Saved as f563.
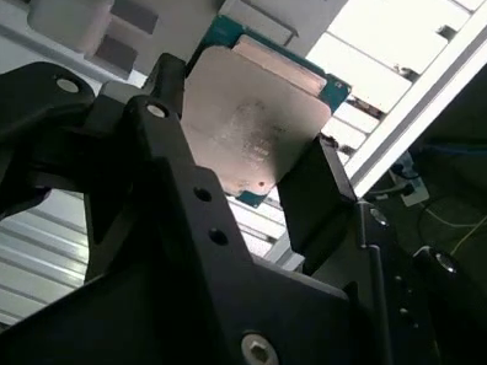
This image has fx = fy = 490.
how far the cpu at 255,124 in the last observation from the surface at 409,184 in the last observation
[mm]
1369
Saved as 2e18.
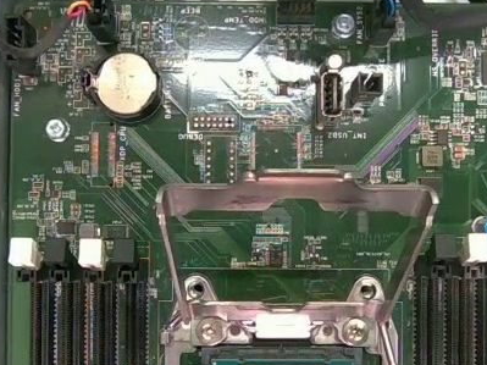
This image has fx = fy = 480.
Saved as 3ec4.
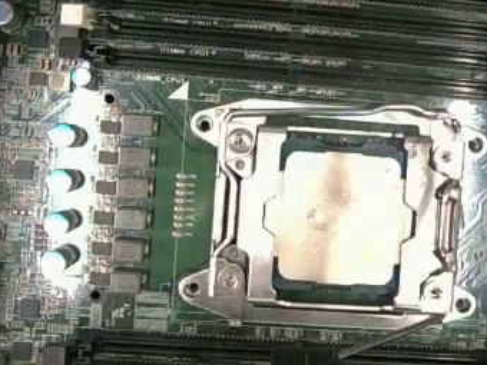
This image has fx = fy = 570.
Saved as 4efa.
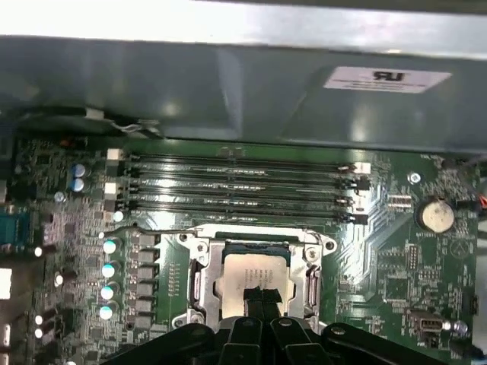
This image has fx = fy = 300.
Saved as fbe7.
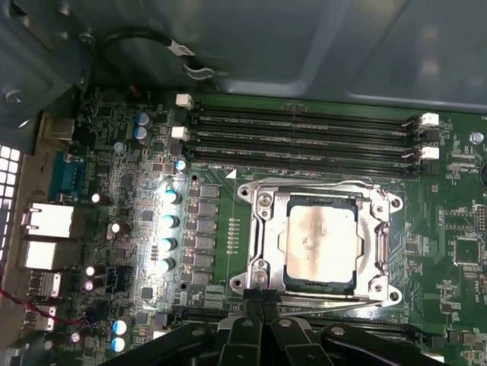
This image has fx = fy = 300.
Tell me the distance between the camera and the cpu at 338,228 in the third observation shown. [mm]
190
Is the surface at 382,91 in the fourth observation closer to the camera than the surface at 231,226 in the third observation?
Yes.
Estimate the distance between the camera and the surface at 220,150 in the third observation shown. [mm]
192
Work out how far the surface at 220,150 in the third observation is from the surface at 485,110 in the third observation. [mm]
95
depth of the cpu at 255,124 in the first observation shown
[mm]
142
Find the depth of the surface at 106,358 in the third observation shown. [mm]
195
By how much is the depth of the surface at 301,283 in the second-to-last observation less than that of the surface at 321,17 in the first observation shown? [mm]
148
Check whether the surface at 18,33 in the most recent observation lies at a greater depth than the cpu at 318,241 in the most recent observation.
No.
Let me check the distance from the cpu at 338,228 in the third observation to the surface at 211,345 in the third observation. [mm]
59
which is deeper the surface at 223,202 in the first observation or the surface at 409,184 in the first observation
surface at 409,184 in the first observation
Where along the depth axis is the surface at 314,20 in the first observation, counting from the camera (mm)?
339
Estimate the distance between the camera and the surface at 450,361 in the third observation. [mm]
200
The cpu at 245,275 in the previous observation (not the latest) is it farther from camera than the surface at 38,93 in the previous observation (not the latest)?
Yes.
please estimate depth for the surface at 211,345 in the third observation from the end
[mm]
198
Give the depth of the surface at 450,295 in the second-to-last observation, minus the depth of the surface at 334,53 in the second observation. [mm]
32
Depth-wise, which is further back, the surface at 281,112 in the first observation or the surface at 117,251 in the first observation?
surface at 281,112 in the first observation
